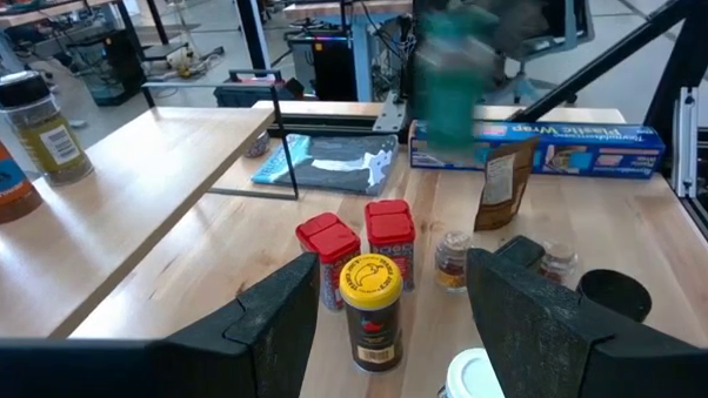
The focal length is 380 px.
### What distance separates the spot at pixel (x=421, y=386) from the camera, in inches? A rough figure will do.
approx. 13 inches

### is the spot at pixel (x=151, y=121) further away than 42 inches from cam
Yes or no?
no

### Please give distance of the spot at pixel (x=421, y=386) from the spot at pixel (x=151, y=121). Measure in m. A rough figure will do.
approx. 0.46 metres

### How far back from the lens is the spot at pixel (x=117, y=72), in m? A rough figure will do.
approx. 3.46 metres

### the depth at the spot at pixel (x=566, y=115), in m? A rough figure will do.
approx. 0.70 metres

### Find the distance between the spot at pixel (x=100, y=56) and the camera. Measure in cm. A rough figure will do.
approx. 340 centimetres

